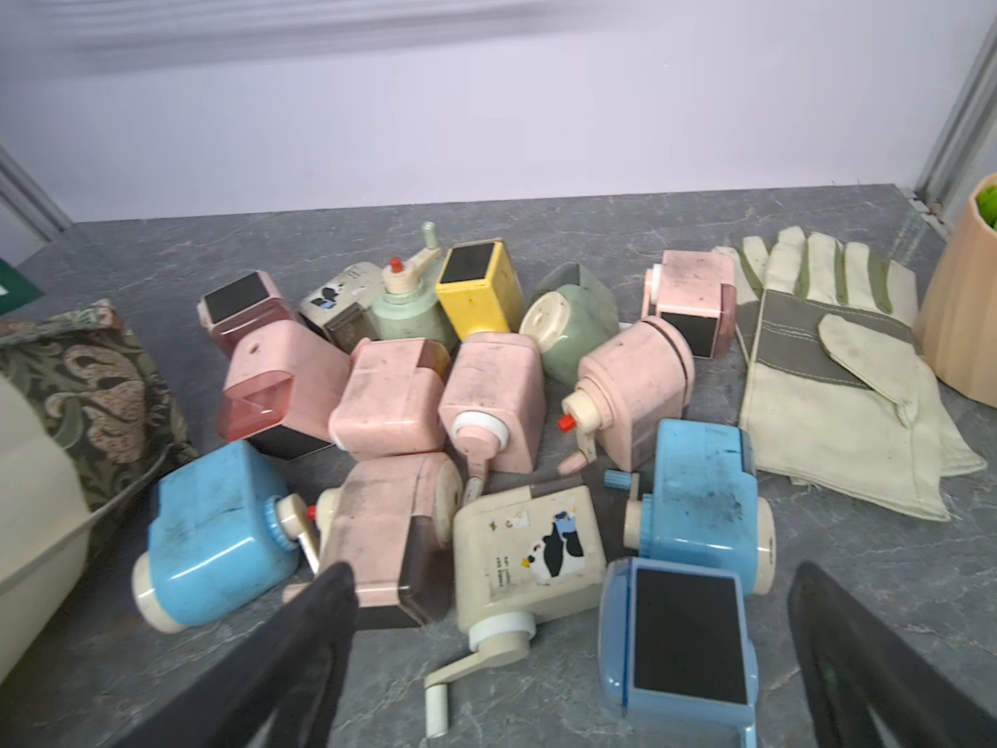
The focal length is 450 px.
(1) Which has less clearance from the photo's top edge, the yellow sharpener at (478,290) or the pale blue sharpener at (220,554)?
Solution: The yellow sharpener
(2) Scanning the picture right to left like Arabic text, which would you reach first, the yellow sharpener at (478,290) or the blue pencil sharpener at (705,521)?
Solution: The blue pencil sharpener
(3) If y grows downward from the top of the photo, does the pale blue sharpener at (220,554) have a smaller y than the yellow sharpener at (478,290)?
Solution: No
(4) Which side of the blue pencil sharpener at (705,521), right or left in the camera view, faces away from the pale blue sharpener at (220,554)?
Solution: Right
